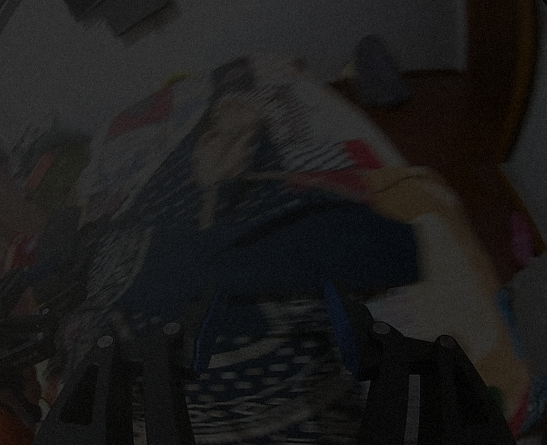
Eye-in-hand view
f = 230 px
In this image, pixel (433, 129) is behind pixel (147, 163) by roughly 37 centimetres.
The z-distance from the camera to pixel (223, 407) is 18 centimetres.
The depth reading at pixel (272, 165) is 38 centimetres.
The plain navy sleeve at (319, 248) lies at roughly 24 centimetres from the camera.
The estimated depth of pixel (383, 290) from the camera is 22 centimetres.
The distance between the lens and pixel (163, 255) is 33 centimetres.
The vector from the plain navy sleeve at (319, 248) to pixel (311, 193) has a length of 10 centimetres.
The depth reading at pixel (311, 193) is 32 centimetres.
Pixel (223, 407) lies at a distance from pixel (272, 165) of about 35 centimetres.
